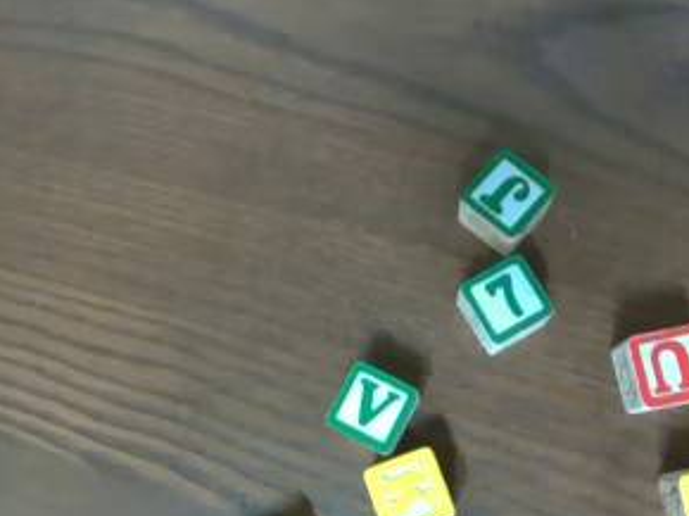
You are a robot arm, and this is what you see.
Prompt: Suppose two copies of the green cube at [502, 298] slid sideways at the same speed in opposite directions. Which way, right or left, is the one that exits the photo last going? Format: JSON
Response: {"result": "left"}

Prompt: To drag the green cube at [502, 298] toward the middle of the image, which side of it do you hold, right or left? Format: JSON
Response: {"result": "left"}

